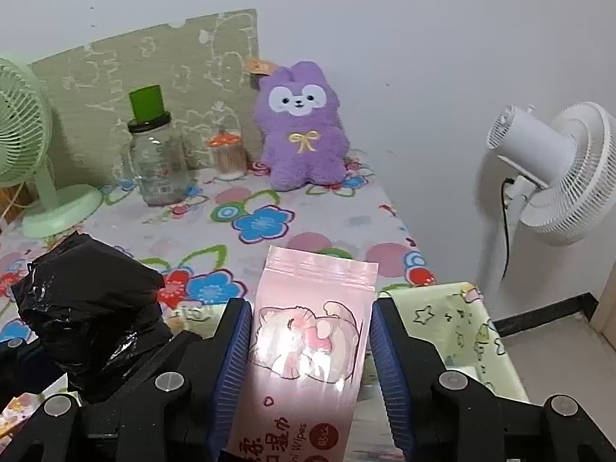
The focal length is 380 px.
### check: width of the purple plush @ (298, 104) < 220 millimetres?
yes

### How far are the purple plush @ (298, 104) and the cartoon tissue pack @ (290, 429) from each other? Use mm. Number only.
532

